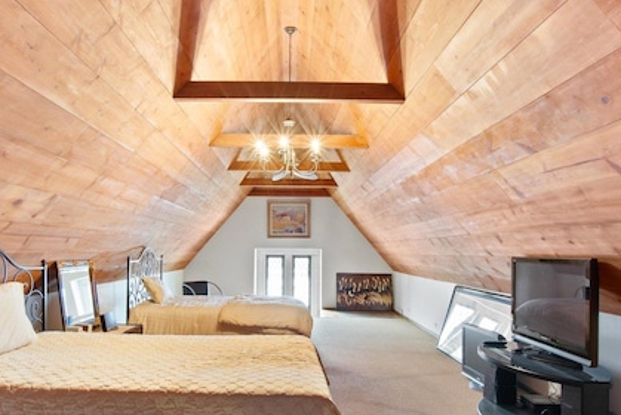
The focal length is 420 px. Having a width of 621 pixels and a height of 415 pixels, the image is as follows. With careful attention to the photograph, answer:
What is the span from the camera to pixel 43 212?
2.84 metres

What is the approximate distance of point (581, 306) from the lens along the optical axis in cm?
269

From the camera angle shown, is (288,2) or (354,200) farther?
(354,200)

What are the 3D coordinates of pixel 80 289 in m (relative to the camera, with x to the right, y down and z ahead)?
(-2.16, 0.78, 3.84)

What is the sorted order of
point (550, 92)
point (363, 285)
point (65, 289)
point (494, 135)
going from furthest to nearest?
point (363, 285) → point (65, 289) → point (494, 135) → point (550, 92)

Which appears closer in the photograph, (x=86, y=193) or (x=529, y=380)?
(x=86, y=193)

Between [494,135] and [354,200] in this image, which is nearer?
[494,135]

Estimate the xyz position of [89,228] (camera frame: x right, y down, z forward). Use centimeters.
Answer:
(-193, 19, 361)

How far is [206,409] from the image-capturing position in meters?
1.78

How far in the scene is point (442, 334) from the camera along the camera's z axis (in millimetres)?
5523

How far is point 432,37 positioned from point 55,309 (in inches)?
144

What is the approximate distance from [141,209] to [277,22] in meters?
2.15

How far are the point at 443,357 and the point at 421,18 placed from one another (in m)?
4.01

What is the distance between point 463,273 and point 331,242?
369 cm

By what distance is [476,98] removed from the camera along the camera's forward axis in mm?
2426

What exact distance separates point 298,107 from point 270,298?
231cm

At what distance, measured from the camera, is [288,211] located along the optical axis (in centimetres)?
865

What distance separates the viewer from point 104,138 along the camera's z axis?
2.66 m

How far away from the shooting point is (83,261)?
4072 millimetres

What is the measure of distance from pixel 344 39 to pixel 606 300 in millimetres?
2634

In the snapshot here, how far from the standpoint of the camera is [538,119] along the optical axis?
2.16 m

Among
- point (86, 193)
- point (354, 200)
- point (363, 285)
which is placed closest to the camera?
point (86, 193)

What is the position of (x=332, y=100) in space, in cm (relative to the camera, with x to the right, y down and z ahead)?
(15, -74, 307)
